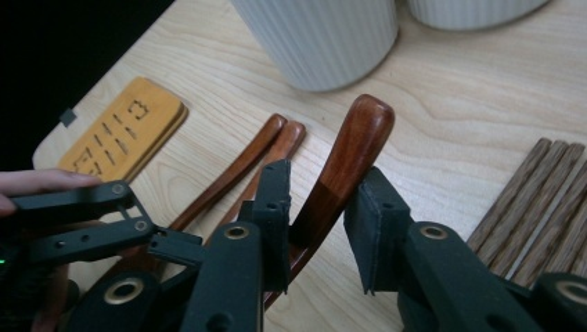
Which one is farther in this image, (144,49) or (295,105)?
(144,49)

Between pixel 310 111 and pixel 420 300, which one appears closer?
pixel 420 300

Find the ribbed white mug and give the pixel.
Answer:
[326, 42]

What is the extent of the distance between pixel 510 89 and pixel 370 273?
0.403 ft

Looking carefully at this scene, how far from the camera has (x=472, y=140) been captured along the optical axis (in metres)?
0.14

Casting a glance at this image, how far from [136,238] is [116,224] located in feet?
0.04

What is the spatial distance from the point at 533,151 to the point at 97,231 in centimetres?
18.9

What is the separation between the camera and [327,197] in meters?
0.09

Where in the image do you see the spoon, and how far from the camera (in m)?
[346,159], 0.083 m

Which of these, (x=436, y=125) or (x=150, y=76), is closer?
(x=436, y=125)

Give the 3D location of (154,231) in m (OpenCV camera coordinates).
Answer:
(-0.066, 0.032, 0.144)

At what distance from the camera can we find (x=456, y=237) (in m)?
0.07

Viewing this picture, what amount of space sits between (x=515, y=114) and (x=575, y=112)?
0.02 m

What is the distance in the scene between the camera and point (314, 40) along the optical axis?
0.526ft

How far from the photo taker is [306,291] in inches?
5.51

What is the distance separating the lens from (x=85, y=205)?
13.6 centimetres

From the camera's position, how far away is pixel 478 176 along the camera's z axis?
12.9 cm

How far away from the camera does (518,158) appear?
125 millimetres

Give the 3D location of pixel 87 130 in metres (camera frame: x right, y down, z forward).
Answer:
(-0.235, -0.041, 0.343)
